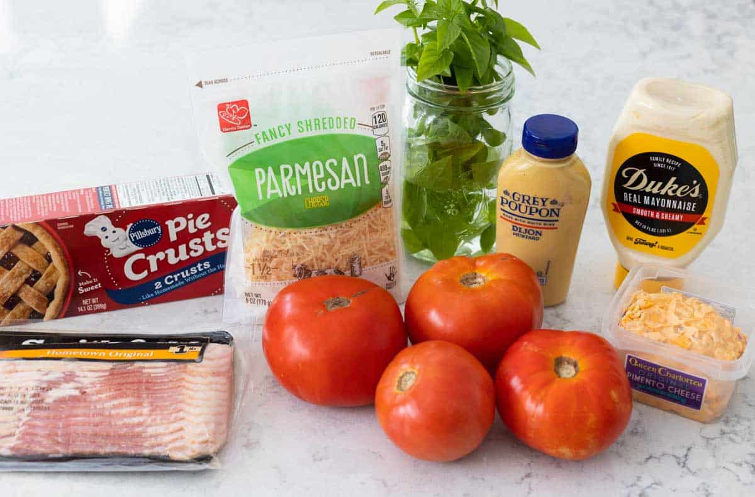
Prompt: At what distance from the camera does the duke's mayonnaise bottle located at (668, 173) appear (centimeters)? Answer in a sentence.
Response: The distance from the camera to the duke's mayonnaise bottle located at (668, 173) is 104.0 cm.

Prompt: Taking depth into account, what's the distance between the blue bottle cap located at (550, 136) and the spot at (115, 307) (centimeters)? Answer in a sentence.
Response: The segment joining the blue bottle cap located at (550, 136) and the spot at (115, 307) has a length of 38.1 cm.

Prompt: How far does the glass mason jar lie from the point of view of this shot (centimeters)? Answer in a sentence.
Response: The camera is separated from the glass mason jar by 107.8 cm.

Prompt: What is the distance between the red tomato located at (333, 339) and the duke's mayonnaise bottle located at (668, 173), measured point to point (centimeters)? Answer in a sentence.
Response: A straight line from the red tomato located at (333, 339) to the duke's mayonnaise bottle located at (668, 173) would be 29.1 cm long.

